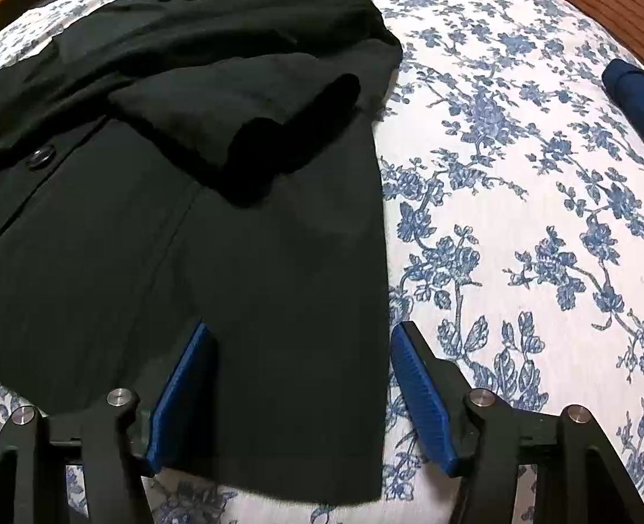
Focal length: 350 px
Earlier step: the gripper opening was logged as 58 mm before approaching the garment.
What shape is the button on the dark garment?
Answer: The button is round.
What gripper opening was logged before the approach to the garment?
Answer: The logged gripper opening was 58 mm.
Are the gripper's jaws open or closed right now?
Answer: The gripper's jaws are open.
Is the surface at (112, 406) further back in the scene than the surface at (297, 413)? True or false?
Answer: False
Am I right that the surface at (86, 374) is closer to the camera than the surface at (103, 92), or not? True or false?
Answer: True
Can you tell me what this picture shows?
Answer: A dark garment lies on a white cloth with a blue floral pattern, with two black gripper fingers with blue pads reaching in from the bottom.
Of the coat at (200, 214) and the surface at (384, 302), which lies nearer to the camera?
Answer: The surface at (384, 302)
When you look at this photo, can you tell me which of the two, the surface at (299, 372) or the surface at (388, 482), is positioned farther away from the camera that took it?
Answer: The surface at (299, 372)
